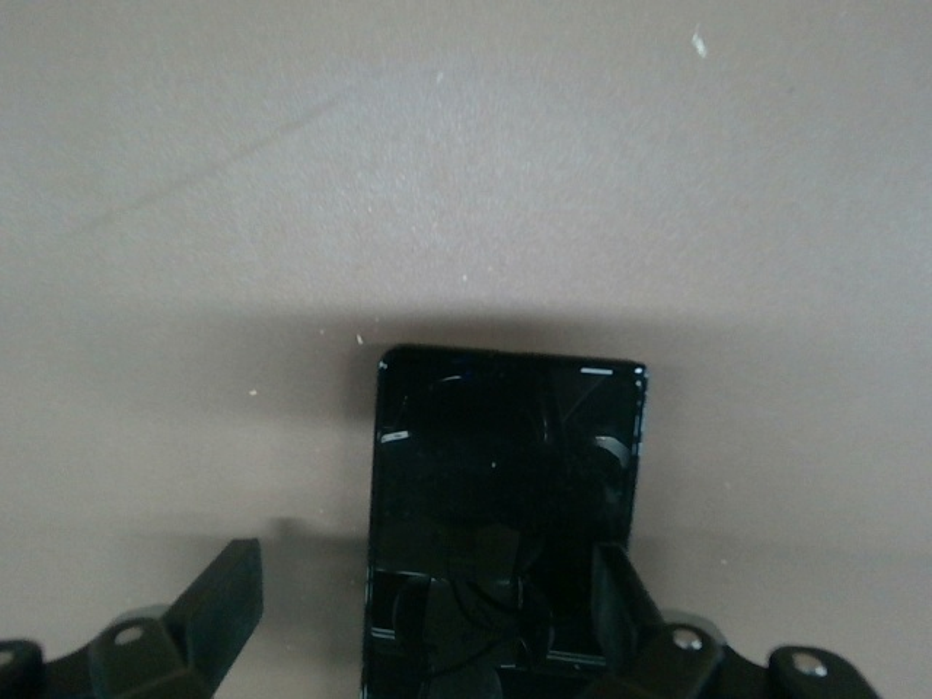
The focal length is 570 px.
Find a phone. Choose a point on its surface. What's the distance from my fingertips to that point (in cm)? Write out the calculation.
Where the fingertips would meet: at (432, 556), depth ≈ 16.4 cm
Phone: at (506, 452), depth ≈ 14.7 cm
Forward = object depth - fingertip depth = 14.7 - 16.4 = -1.7 cm
Right of the fingertips ≈ 2.0 cm
Down from the fingertips ≈ -3.4 cm
Total distance = sqrt(forward^2 + right^2 + down^2) = sqrt((-1.7)^2 + 2.0^2 + (-3.4)^2) = 4.3 cm
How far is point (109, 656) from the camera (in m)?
0.100
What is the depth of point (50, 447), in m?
0.162
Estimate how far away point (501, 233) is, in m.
0.153
